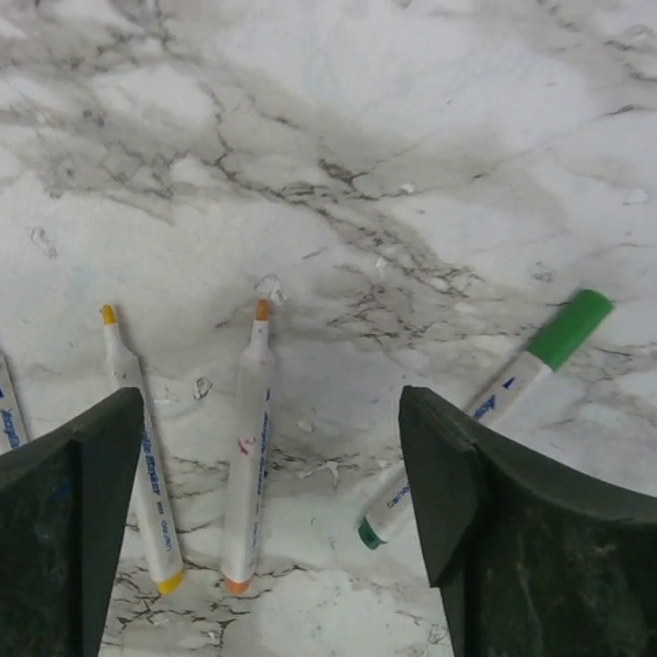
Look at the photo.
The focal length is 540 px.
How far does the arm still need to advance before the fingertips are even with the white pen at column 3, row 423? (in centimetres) The white pen at column 3, row 423: 2.1 cm.
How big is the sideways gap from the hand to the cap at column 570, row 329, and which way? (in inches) 4.0 in to the right.
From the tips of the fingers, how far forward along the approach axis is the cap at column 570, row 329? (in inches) Roughly 1.4 in ahead of the tips.
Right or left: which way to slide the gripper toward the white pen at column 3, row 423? For the white pen at column 3, row 423, it's left.
